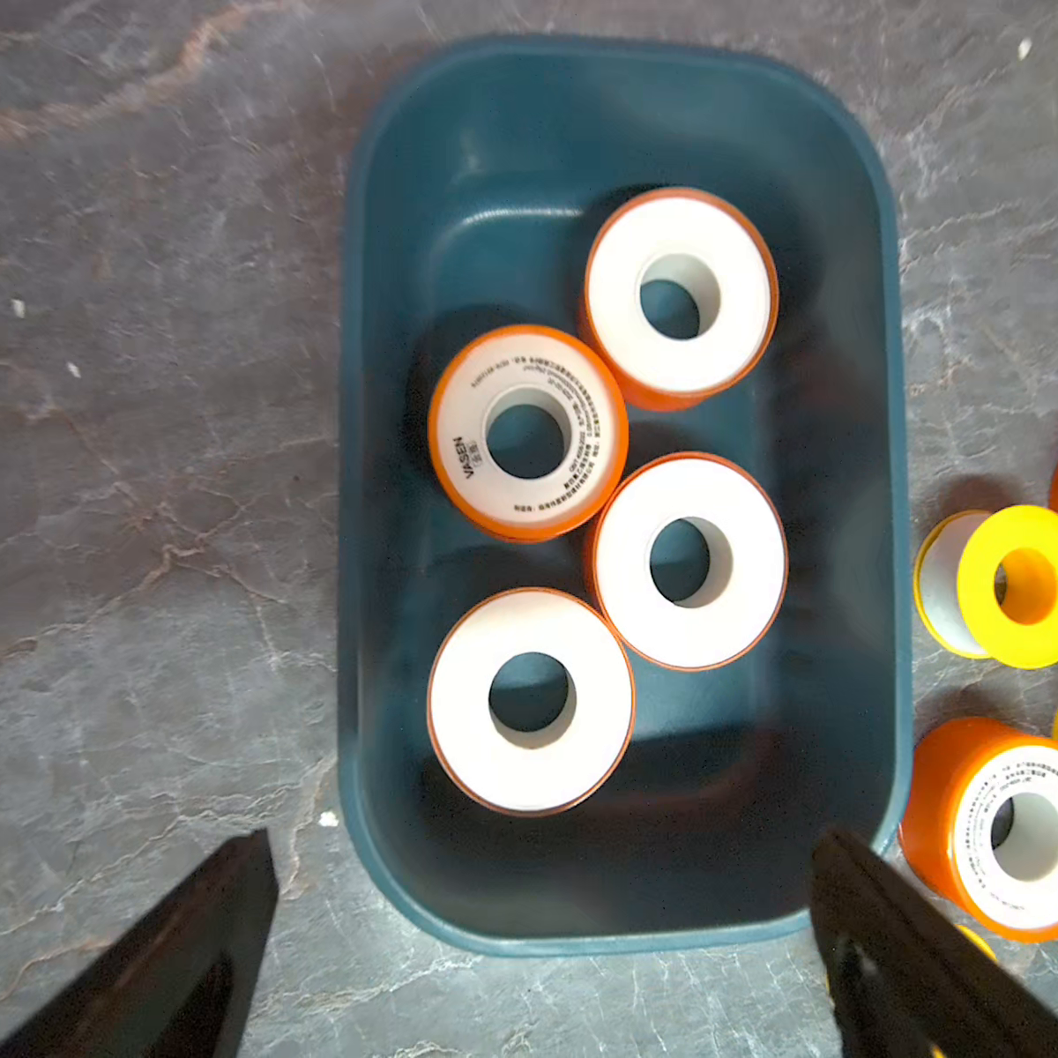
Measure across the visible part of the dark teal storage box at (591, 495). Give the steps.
Real size ≈ 16.5 cm
Opposite edges: (341, 495), (905, 495)
Size in pixels = 905 - 341 = 564 px
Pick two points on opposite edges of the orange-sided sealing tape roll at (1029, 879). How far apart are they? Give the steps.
Real size ≈ 6.7 cm
Opposite edges: (978, 919), (1039, 737)
Size in pixels = √((1039 - 978)² + (919 - 737)²) = 192 px
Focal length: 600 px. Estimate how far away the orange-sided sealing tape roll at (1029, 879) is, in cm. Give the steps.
Depth = focal length × real size / size in pixels = 600 × 6.7 / 192 = 20.9 cm
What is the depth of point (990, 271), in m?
0.257
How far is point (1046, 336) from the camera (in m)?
0.259
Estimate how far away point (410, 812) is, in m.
0.183
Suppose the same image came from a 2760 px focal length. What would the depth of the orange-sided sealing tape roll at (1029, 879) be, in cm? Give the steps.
Depth = focal length × real size / size in pixels = 2760 × 6.7 / 192 = 96.3 cm
